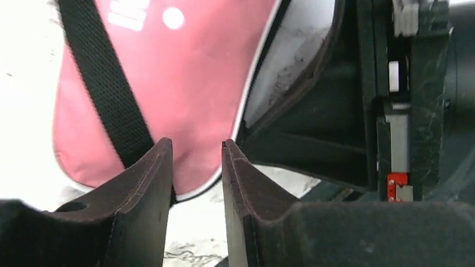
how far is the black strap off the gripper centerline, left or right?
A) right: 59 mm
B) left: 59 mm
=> B
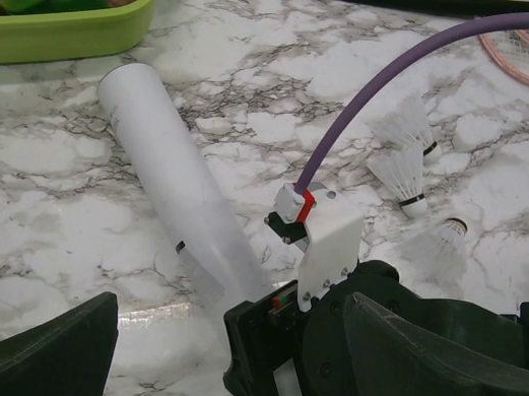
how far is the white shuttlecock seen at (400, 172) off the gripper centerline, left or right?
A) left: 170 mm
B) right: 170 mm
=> B
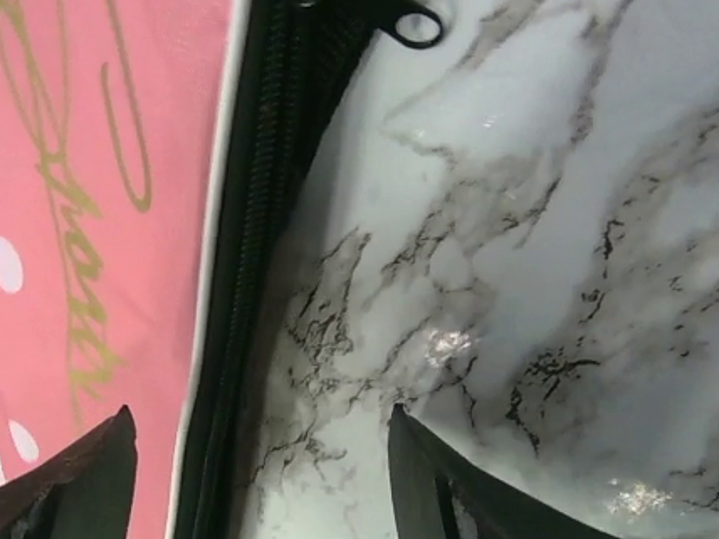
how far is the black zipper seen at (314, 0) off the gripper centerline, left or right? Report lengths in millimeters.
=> right: 11 mm
